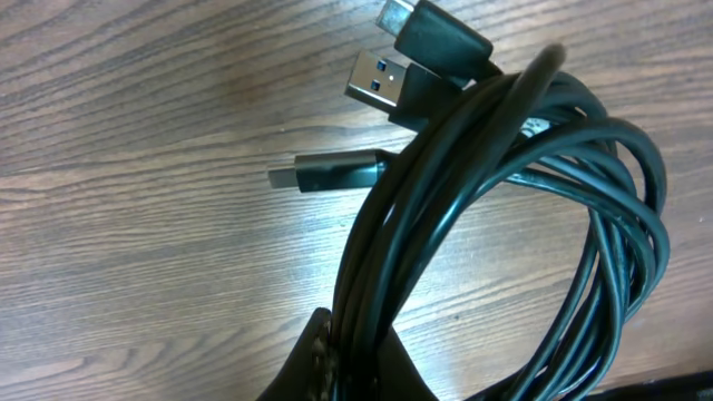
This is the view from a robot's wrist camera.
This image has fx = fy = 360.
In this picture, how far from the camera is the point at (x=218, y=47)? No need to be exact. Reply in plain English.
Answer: The point at (x=218, y=47) is at a depth of 20 centimetres.
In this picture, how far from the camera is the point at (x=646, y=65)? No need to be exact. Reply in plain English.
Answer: The point at (x=646, y=65) is at a depth of 23 centimetres.
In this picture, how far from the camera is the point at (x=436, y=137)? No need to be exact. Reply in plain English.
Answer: The point at (x=436, y=137) is at a depth of 7 centimetres.
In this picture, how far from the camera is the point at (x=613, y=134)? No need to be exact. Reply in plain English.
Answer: The point at (x=613, y=134) is at a depth of 9 centimetres.
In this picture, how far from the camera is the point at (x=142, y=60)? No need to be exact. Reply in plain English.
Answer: The point at (x=142, y=60) is at a depth of 20 centimetres.
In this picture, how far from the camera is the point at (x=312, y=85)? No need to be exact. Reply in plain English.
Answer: The point at (x=312, y=85) is at a depth of 21 centimetres.
